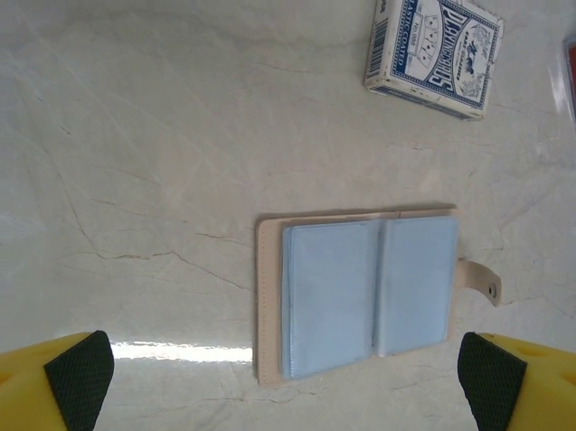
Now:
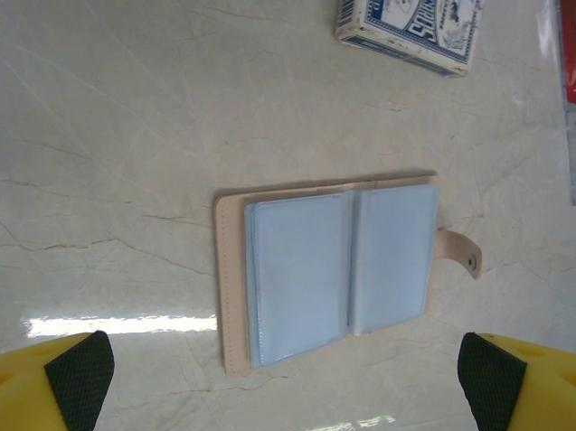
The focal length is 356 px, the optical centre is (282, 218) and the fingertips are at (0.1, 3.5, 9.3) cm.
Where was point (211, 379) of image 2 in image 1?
[244, 388]
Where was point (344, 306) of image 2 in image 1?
[369, 327]
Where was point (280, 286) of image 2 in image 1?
[311, 304]
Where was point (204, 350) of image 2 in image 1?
[240, 359]
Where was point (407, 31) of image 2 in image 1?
[427, 82]
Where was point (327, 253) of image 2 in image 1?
[355, 275]
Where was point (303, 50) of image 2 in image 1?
[337, 97]
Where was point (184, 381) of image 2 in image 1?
[221, 388]
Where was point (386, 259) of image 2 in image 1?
[409, 285]
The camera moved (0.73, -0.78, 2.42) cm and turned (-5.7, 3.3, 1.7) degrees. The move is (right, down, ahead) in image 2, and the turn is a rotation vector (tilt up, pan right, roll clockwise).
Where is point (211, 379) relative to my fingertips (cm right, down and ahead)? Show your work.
Match in image 1: (244, 388)
Lens distortion: small
With the camera's turn undone = (244, 388) rotated by (5.7, -3.3, -1.7) degrees = (229, 349)
Shift in y = 349 − 379 = -30 px
Pixels from centre = 349 − 218 = 131 px
Depth = (focal length × move down − pixels from centre × move ahead) ÷ shift = (356 × (-0.78) − 131 × 2.42) ÷ (-30) = (-277.68 − 317.02) ÷ (-30) = -594.7 ÷ (-30) = 19.8 cm
Right of the camera = (x − centre x) × depth ÷ focal length = (211 − 282) × 19.8 ÷ 356 = -3.9 cm
Down from the camera = (y − centre y) × depth ÷ focal length = (379 − 218) × 19.8 ÷ 356 = 9.0 cm
Offset = (right, down, depth) − fingertips = (-3.9, 9.0, 19.8) − (0.1, 3.5, 9.3) = (-4.0, 5.5, 10.5) cm
Between the fingers? no
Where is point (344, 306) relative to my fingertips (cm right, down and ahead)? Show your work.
Match in image 1: (369, 327)
Lens distortion: small
With the camera's turn undone = (369, 327) rotated by (5.7, -3.3, -1.7) degrees = (348, 286)
Shift in y = 286 − 306 = -20 px
Pixels from centre = 286 − 218 = 68 px
Depth = (focal length × move down − pixels from centre × move ahead) ÷ shift = (356 × (-0.78) − 68 × 2.42) ÷ (-20) = (-277.68 − 164.56) ÷ (-20) = -442.24 ÷ (-20) = 22.1 cm
Right of the camera = (x − centre x) × depth ÷ focal length = (344 − 282) × 22.1 ÷ 356 = 3.8 cm
Down from the camera = (y − centre y) × depth ÷ focal length = (306 − 218) × 22.1 ÷ 356 = 5.5 cm
Offset = (right, down, depth) − fingertips = (3.8, 5.5, 22.1) − (0.1, 3.5, 9.3) = (3.7, 2.0, 12.8) cm
Between the fingers? no
